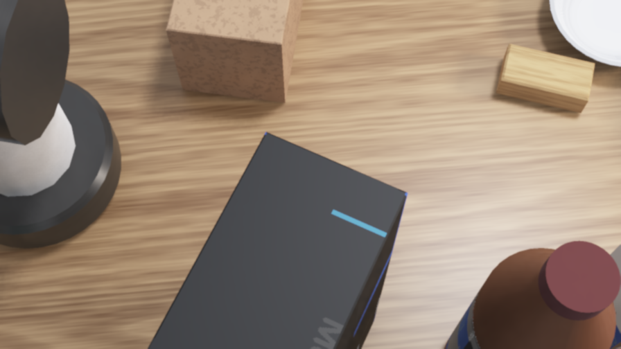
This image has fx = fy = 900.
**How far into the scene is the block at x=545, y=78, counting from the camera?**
59.5 centimeters.

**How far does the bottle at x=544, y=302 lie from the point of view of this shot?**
37.7 centimeters.

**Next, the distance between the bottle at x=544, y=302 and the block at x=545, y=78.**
25.4 centimeters.

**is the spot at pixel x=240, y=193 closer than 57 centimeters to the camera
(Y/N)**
Y.

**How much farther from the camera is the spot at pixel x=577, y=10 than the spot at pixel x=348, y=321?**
29.5 centimeters.

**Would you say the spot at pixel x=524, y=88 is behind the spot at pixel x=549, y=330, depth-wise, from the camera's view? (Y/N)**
Y.

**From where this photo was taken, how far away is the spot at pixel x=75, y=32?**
63.3 centimeters.

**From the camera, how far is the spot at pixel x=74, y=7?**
64.1 centimeters.

